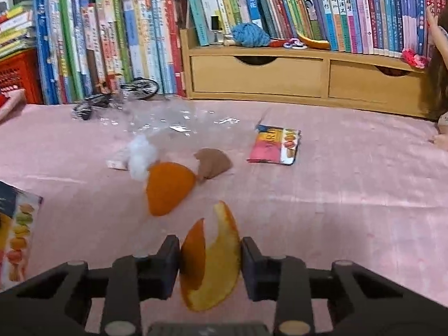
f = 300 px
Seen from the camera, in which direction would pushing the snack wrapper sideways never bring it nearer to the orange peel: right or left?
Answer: left
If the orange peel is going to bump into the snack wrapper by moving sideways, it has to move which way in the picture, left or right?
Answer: left
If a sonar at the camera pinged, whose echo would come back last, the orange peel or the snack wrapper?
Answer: the orange peel
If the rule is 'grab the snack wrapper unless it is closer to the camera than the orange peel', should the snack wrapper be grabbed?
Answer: no
